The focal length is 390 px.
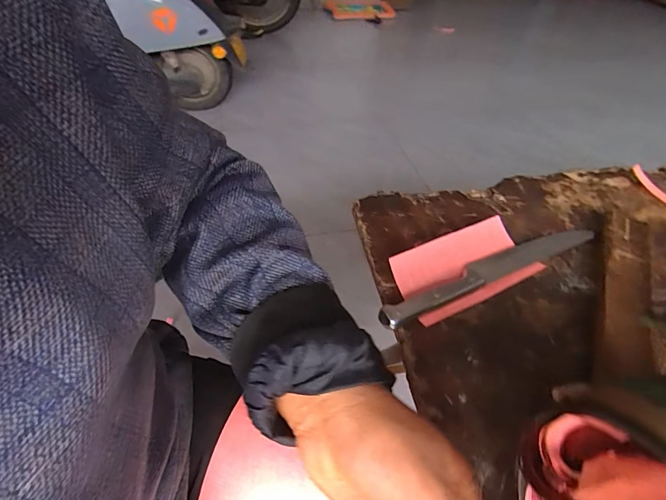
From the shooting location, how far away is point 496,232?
43.6 centimetres

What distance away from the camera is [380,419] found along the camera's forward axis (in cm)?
21.3

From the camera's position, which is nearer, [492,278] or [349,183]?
[492,278]

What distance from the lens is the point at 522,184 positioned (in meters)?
0.525

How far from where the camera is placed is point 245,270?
0.274m

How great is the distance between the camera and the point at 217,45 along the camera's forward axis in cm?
171.3

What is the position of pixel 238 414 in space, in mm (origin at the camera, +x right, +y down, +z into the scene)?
(-96, 167, 393)

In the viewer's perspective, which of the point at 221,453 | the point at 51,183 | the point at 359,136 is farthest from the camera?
the point at 359,136

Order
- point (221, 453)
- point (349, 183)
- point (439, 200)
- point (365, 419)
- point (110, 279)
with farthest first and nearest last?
point (349, 183) → point (439, 200) → point (221, 453) → point (365, 419) → point (110, 279)

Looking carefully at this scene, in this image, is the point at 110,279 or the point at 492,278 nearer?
the point at 110,279

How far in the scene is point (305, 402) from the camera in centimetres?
23.3

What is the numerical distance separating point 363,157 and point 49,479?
1.880m

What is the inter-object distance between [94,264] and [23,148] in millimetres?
57

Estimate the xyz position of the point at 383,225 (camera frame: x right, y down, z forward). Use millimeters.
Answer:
(61, -29, 463)

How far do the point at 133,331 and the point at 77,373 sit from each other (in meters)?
0.033

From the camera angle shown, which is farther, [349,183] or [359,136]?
[359,136]

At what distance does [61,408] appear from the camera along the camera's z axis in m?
0.170

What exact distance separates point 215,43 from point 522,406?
1.862 metres

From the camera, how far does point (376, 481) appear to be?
20.4 centimetres

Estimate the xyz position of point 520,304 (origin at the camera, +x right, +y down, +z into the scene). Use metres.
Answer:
(0.189, 0.055, 0.389)

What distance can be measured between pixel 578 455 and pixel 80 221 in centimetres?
25.8

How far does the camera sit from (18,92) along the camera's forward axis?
15.1cm

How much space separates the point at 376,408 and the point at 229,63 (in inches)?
74.37
